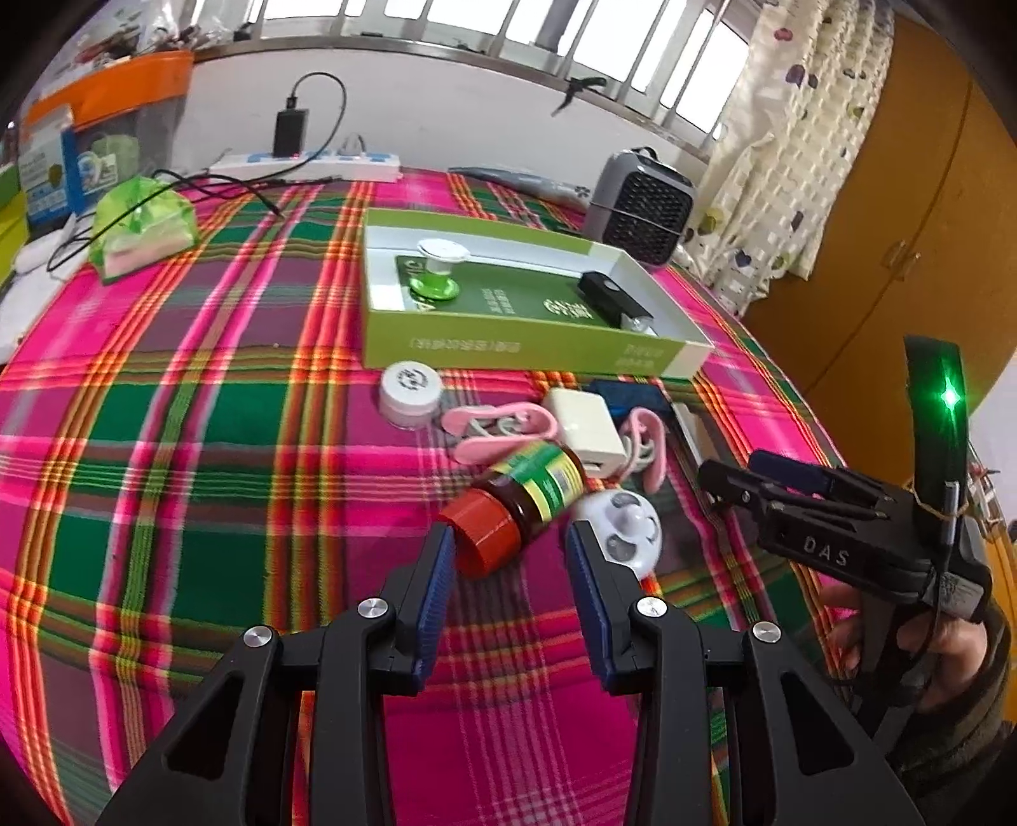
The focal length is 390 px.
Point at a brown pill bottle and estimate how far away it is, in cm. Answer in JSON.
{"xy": [499, 514], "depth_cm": 12.3}
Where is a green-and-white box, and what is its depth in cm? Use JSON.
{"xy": [510, 274], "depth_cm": 29.5}
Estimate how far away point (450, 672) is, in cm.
11.1
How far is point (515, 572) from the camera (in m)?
0.142
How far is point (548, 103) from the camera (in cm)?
52.7
